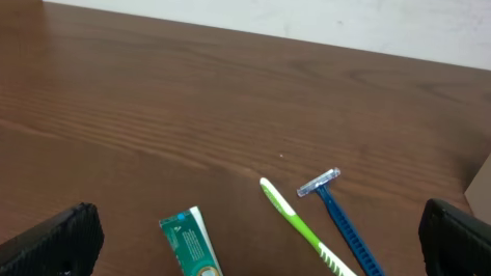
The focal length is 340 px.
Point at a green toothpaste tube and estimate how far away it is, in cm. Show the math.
Position in the image: (184, 228)
Opposite edges: (178, 258), (210, 245)
Apparent size = √((210 - 178)² + (258 - 245)²) = 35 px
Actual size ≈ 2.5 cm
Depth = focal length · actual size / apparent size = 340 · 2.5 / 35 = 24.3 cm
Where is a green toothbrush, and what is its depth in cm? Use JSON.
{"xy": [338, 268], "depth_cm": 24.6}
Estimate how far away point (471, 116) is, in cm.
45.1
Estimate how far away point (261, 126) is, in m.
0.40
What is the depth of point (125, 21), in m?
0.62
